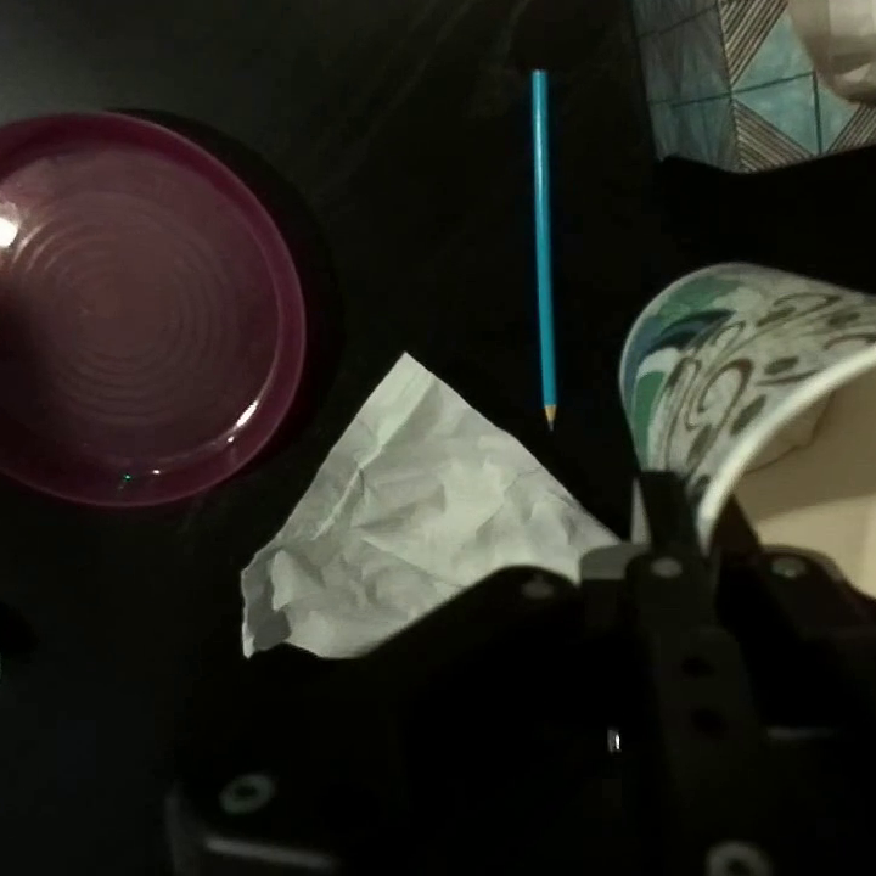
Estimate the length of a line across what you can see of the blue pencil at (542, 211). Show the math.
Actual span ≈ 17.2 cm
Endpoints: (538, 68), (549, 428)
Span in pixels = √((549 - 538)² + (428 - 68)²) = 360 px
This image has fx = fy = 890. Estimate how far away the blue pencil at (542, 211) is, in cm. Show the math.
Distance = focal length · actual span / span in pixels = 890 · 17.2 / 360 = 42.5 cm
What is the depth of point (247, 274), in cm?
42.9
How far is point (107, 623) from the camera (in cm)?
48.6
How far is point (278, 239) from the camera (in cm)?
40.7
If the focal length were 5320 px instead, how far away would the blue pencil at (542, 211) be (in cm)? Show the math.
Distance = focal length · actual span / span in pixels = 5320 · 17.2 / 360 = 254.2 cm
